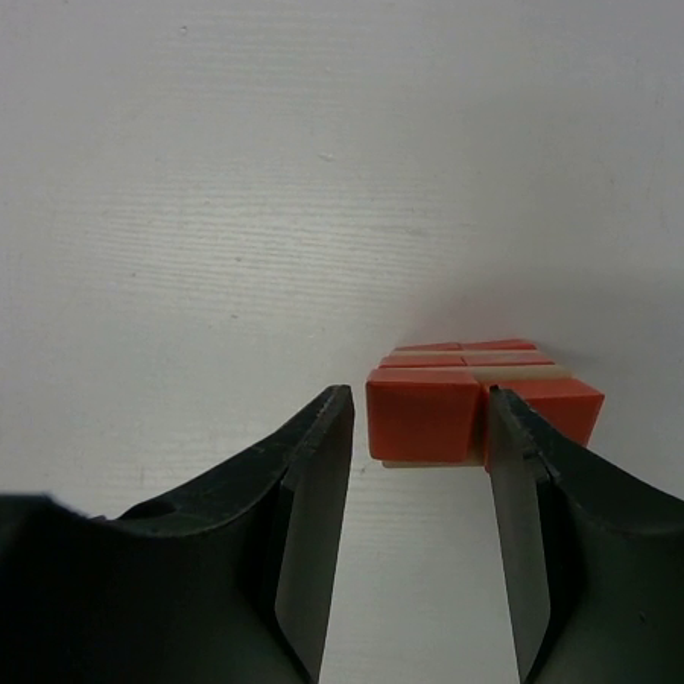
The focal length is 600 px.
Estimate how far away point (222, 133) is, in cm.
26.4
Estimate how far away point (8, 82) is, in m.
0.263
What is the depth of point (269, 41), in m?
0.262
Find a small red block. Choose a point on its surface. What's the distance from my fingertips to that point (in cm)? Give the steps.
Where the fingertips would meet: pixel (417, 400), depth ≈ 14.9 cm
Small red block: pixel (420, 409), depth ≈ 16.1 cm
Ahead = object depth - fingertip depth = 16.1 - 14.9 = 1.2 cm
Right of the fingertips ≈ 0.1 cm
Down from the fingertips ≈ 0.4 cm
Distance = √(ahead² + right² + down²) = √(1.2² + 0.1² + 0.4²) = 1.3 cm
